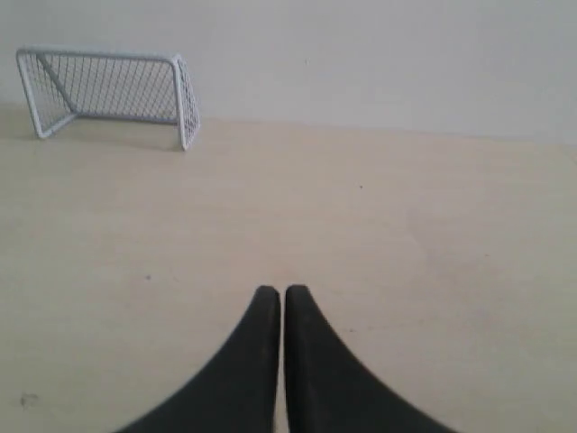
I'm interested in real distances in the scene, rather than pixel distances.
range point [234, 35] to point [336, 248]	35.6 centimetres
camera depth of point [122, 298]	36.6 centimetres
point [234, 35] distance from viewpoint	62.4 centimetres
